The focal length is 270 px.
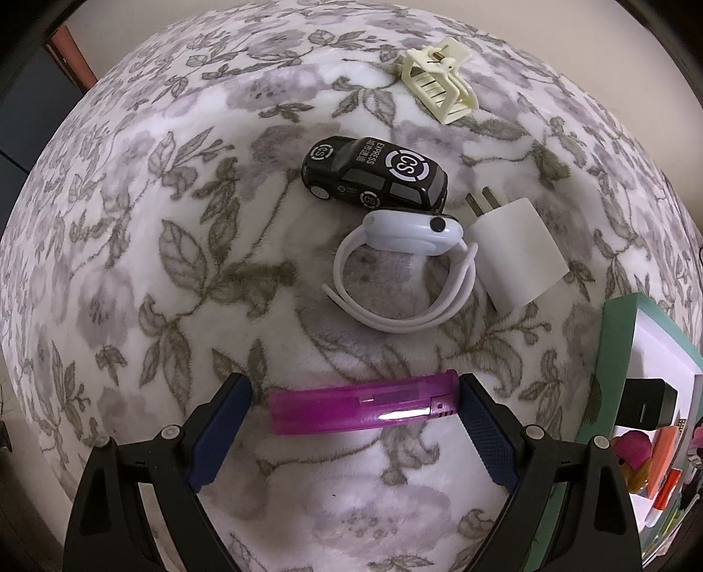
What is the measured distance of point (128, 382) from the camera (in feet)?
0.371

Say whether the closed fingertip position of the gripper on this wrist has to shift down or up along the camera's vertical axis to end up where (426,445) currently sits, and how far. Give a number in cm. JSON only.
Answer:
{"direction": "down", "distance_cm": 3.1}

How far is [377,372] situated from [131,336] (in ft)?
0.459

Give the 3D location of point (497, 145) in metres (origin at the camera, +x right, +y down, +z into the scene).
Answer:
(0.096, -0.102, 0.135)

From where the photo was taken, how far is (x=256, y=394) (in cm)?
11.3

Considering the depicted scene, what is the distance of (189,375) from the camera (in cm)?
11.5

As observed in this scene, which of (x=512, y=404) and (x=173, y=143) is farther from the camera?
(x=173, y=143)

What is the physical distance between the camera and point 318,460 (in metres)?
0.108

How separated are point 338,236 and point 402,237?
0.124 feet

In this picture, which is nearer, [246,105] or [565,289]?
[565,289]

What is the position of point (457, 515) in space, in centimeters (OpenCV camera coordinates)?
(5.6, 11.1, 10.0)

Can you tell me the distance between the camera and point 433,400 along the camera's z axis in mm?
102

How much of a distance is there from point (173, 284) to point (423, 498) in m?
0.169

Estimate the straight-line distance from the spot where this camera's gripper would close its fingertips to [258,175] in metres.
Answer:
0.118

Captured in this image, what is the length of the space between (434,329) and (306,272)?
64 mm

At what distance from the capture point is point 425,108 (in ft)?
0.465

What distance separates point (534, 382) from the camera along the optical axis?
0.112 metres

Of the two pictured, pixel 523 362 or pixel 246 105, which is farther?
pixel 246 105

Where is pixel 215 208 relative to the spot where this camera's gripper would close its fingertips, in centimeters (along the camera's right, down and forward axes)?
(-7.5, -8.7, 0.0)

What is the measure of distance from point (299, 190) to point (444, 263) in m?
0.083

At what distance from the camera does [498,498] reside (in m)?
0.100

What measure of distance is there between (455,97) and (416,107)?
0.033m

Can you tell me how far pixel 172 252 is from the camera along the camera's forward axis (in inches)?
4.99

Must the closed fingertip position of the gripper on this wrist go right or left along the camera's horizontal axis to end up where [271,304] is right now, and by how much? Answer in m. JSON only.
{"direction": "left", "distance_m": 0.036}

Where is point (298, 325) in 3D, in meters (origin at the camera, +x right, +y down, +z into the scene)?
(-0.023, 0.010, 0.119)
